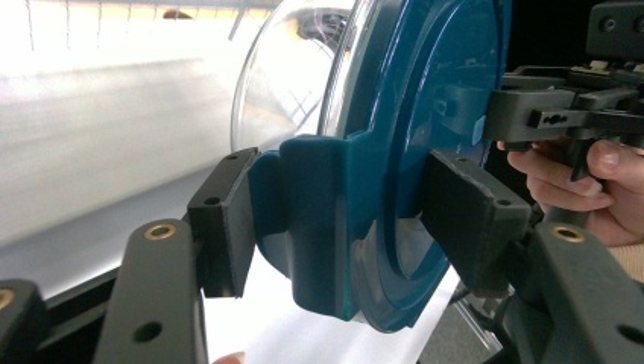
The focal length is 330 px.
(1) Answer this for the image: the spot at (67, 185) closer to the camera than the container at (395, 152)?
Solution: no
